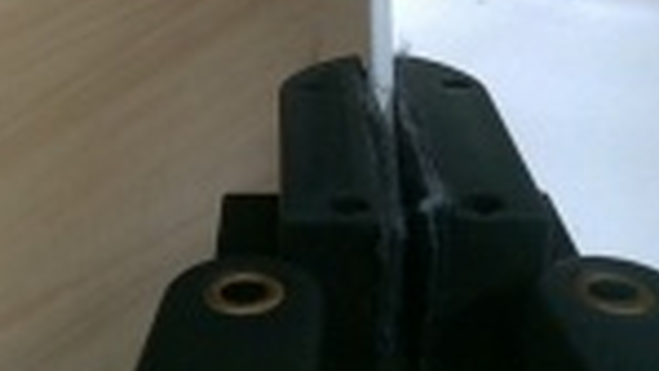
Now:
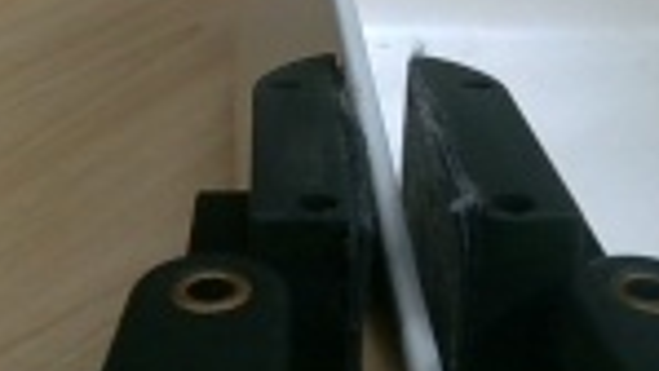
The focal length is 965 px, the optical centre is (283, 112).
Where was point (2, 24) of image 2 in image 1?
out of view
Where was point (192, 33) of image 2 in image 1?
out of view
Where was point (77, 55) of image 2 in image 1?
out of view
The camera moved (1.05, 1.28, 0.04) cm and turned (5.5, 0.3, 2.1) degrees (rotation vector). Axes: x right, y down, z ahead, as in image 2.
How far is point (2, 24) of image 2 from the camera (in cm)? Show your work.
Same point in image 1: out of view, so can't triangulate
Estimated depth: about 31.4 cm
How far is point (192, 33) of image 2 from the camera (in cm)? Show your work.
Same point in image 1: out of view, so can't triangulate
Estimated depth: about 31.8 cm
